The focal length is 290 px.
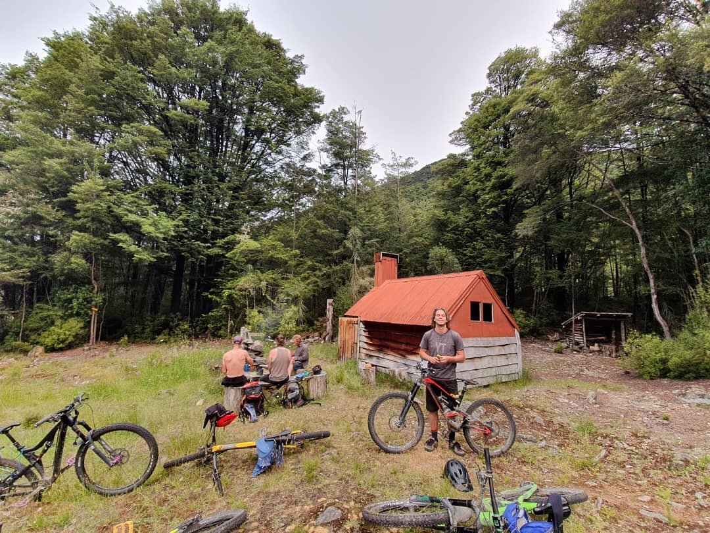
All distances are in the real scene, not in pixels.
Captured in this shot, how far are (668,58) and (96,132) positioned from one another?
29.2 meters

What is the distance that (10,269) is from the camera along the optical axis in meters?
16.2

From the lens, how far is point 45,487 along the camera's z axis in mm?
3479

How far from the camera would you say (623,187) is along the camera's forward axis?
15883mm

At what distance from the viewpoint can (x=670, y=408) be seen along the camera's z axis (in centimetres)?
661

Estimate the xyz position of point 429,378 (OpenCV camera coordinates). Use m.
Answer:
(1.17, 1.76, 4.48)

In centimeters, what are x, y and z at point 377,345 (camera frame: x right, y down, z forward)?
(84, 289, 1052)

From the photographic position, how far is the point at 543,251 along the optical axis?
854 inches

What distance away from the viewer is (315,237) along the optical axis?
1980 centimetres

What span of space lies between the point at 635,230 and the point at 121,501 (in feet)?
64.9

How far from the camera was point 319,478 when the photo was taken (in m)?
3.98

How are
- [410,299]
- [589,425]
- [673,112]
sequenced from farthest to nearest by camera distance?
1. [673,112]
2. [410,299]
3. [589,425]

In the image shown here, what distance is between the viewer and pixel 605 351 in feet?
50.1

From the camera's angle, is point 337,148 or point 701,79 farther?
point 337,148

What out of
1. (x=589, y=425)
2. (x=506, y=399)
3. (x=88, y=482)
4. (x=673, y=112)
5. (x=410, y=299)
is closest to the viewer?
(x=88, y=482)

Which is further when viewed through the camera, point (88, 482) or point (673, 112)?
point (673, 112)

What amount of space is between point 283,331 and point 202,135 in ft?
50.6

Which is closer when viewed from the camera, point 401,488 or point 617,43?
point 401,488

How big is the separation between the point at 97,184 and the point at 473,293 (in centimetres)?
1983

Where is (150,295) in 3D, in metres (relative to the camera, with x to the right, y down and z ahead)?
(-17.19, 2.46, 23.97)

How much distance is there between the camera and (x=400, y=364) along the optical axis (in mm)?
9320

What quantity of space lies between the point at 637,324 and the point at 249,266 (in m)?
24.9

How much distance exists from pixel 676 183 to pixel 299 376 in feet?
60.2
